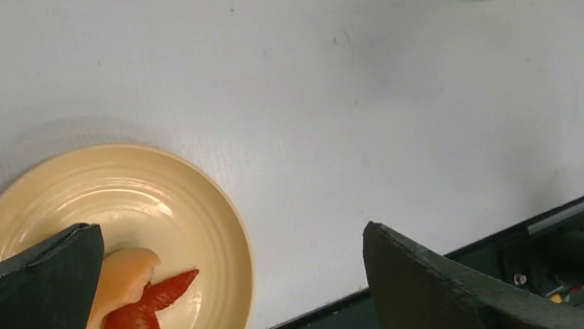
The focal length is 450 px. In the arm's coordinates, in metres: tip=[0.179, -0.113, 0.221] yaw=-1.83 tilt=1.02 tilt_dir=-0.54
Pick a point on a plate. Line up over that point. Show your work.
Plate: pixel (204, 227)
Spot straight below the gripper: (119, 223)
Error right in the picture: about 0.066 m
Error up in the picture: about -0.002 m
Picture right, in the arm's axes = (cos(yaw), sin(yaw)) = (cos(-1.83), sin(-1.83)) = (-0.256, -0.967)
Picture up, in the arm's axes = (-sin(yaw), cos(yaw)) = (0.967, -0.256)
Move = error right * picture right + error up * picture up = 0.066 * (-0.256, -0.967) + (-0.002) * (0.967, -0.256) = (-0.019, -0.063) m
New position = tip + move = (0.179, -0.113) + (-0.019, -0.063) = (0.160, -0.176) m
Length of the move = sqrt((-0.019)^2 + (-0.063)^2) = 0.066 m
Lined up before the move (within 0.02 m)? 0.066 >= 0.02, so no
